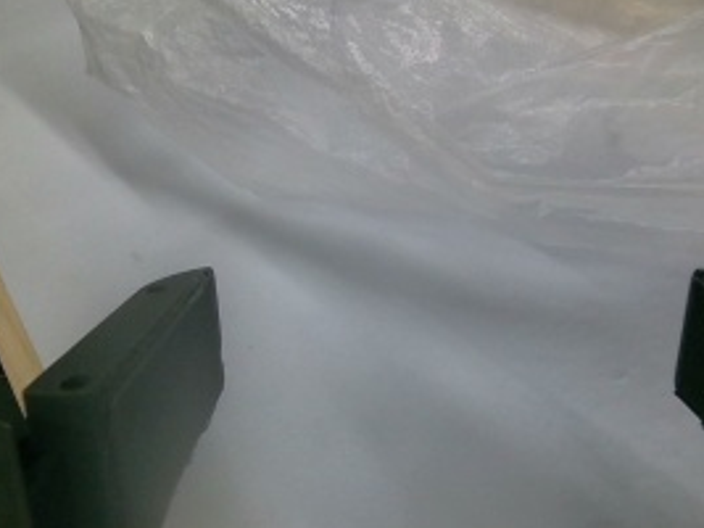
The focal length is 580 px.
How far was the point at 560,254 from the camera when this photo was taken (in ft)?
0.521

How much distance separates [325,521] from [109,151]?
6.54 inches

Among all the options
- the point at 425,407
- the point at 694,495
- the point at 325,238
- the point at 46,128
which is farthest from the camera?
the point at 46,128

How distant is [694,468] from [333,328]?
0.093 metres

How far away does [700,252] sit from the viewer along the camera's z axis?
15.0 cm

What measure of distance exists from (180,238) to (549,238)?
0.384ft

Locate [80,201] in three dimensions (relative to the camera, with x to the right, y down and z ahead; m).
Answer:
(-0.097, -0.022, 0.214)

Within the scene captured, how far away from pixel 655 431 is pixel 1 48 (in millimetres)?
330

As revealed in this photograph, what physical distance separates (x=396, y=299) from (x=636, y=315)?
0.209 ft

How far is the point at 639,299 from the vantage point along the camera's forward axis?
14.6 cm

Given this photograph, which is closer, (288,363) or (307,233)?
(288,363)

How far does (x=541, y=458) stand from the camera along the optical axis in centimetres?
12.8

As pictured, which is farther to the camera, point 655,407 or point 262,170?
point 262,170

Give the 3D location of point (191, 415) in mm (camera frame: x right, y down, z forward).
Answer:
(-24, 23, 90)

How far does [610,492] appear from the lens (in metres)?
0.120

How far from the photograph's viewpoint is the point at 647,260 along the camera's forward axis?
0.152 metres

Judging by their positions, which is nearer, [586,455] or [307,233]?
[586,455]

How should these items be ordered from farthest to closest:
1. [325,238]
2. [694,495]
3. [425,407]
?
[325,238] → [425,407] → [694,495]

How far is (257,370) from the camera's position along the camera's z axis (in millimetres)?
157

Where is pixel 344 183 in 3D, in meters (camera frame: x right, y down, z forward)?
(-0.002, -0.026, 0.187)

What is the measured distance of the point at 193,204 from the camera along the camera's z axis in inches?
7.91

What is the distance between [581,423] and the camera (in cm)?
13.0
